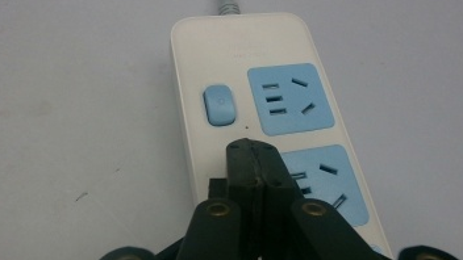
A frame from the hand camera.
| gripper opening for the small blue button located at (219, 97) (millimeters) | 12 |
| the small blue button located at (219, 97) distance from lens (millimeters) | 122 |
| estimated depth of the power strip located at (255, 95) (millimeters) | 126 |
